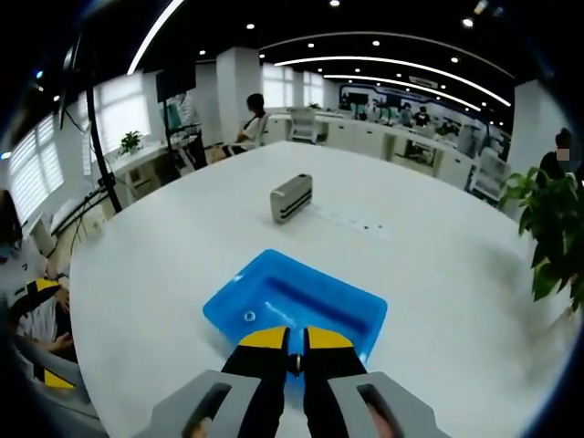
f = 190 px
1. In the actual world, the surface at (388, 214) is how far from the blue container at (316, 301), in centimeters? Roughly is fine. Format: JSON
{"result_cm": 29}
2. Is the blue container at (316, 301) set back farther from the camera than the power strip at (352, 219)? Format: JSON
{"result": false}
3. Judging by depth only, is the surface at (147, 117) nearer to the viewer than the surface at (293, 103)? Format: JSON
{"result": true}
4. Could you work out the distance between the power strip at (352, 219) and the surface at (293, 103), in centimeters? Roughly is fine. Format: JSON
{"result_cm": 634}
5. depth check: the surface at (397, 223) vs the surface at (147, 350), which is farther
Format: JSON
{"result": "surface at (397, 223)"}
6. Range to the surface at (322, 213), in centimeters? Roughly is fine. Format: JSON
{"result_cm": 41}
